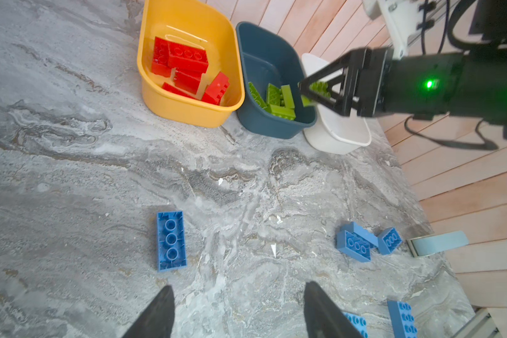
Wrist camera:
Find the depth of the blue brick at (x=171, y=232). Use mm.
About 253 mm.
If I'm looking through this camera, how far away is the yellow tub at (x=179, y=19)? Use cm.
Roughly 41.6 cm from the viewpoint.
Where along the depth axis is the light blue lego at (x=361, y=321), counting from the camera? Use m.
About 0.334 m from the camera.
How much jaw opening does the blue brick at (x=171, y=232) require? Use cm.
The blue brick at (x=171, y=232): about 3.1 cm.
